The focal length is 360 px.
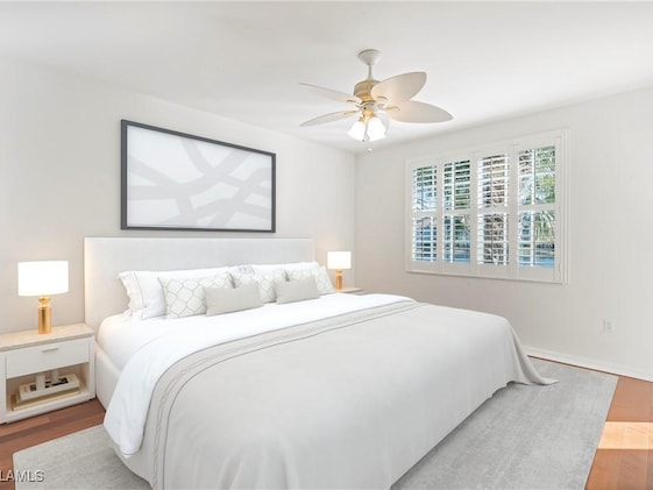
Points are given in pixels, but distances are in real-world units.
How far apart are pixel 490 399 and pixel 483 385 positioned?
33cm

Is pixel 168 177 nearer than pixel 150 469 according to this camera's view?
No

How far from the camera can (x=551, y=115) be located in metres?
3.61

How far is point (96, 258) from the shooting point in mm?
3021

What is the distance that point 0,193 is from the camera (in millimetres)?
2721

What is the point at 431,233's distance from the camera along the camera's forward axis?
15.2 ft

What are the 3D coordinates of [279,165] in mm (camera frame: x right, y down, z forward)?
(-568, -974, 4479)

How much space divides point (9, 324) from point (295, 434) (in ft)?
8.84

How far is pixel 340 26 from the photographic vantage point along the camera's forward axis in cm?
225

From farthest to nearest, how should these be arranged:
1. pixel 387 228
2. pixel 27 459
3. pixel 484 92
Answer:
pixel 387 228 → pixel 484 92 → pixel 27 459

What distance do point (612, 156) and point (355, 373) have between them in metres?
3.27

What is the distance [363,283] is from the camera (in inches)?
215

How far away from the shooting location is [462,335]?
7.88 feet

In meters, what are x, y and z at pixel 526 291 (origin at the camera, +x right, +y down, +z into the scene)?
(2.15, 0.50, 3.83)

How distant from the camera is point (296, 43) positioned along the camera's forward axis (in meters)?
2.47

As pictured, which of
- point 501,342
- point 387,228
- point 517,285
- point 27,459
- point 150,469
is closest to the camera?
point 150,469

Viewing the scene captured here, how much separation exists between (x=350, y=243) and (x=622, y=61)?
3649 mm

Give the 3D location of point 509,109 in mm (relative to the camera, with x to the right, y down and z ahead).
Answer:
(1866, -1377, 3646)

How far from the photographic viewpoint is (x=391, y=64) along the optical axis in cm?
270

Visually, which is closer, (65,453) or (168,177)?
(65,453)

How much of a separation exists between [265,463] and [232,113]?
11.2ft

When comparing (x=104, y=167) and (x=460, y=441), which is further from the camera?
(x=104, y=167)

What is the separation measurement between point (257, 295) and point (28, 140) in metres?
2.10
